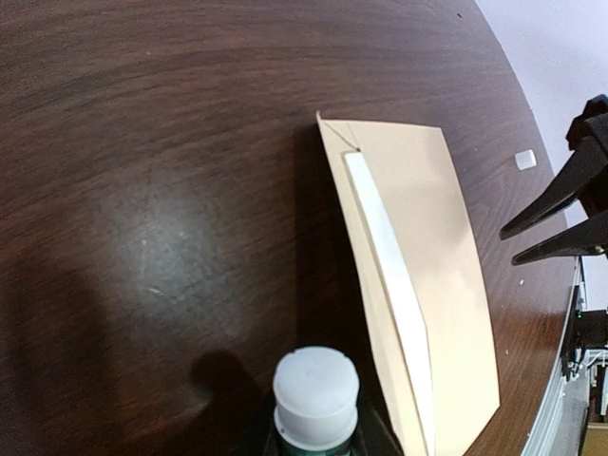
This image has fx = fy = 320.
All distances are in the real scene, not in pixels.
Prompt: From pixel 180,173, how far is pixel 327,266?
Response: approx. 0.067 m

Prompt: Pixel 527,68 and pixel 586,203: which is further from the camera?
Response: pixel 527,68

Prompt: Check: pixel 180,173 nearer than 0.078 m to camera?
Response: no

